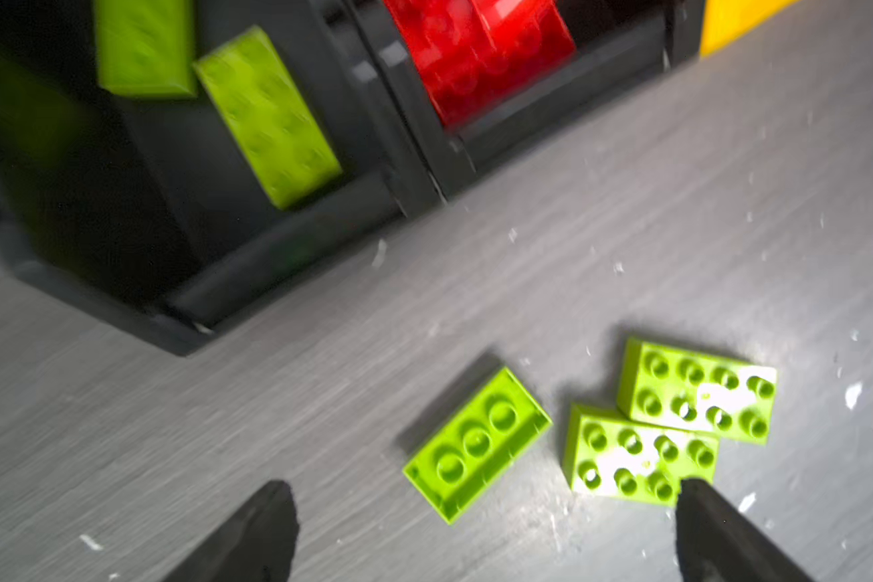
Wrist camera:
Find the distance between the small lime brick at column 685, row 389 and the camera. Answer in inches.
Somewhere near 7.8 inches.
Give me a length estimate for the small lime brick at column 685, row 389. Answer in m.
Roughly 0.067 metres at its longest.
